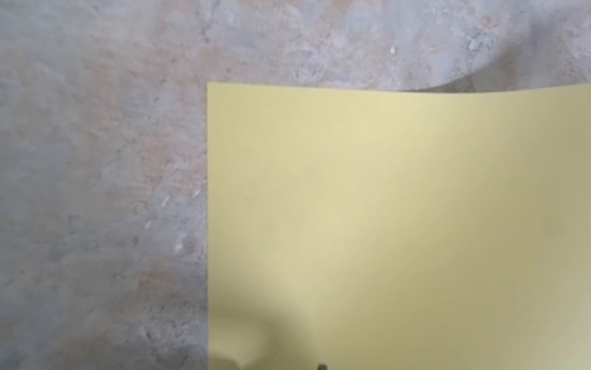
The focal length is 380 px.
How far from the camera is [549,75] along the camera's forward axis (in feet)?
0.432

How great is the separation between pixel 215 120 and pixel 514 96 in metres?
0.100

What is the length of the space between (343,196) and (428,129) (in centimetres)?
3.3

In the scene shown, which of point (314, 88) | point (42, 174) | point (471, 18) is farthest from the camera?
point (471, 18)

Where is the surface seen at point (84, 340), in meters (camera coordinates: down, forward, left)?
(0.028, 0.072, 0.040)

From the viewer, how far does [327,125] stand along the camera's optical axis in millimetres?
89

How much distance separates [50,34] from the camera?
2.38 inches

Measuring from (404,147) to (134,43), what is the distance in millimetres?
71

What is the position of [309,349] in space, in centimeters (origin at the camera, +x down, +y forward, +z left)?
(3.8, 9.7, -0.3)

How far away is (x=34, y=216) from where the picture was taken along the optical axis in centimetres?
6.4

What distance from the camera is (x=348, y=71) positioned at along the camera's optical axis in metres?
0.090

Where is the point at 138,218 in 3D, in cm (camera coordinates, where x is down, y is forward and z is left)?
(0.6, 7.3, 3.0)

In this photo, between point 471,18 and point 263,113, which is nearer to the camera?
point 263,113

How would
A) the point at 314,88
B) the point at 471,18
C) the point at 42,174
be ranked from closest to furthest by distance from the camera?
the point at 42,174
the point at 314,88
the point at 471,18

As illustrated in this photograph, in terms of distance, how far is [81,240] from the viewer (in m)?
0.069

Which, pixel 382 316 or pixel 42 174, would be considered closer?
pixel 42 174

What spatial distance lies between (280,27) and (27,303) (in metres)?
0.069

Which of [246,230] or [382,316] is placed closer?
[246,230]

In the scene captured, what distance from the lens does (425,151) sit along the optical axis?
0.107 meters

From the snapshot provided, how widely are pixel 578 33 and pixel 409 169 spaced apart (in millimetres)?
88

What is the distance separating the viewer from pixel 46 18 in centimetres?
6.0

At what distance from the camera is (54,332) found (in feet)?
0.227
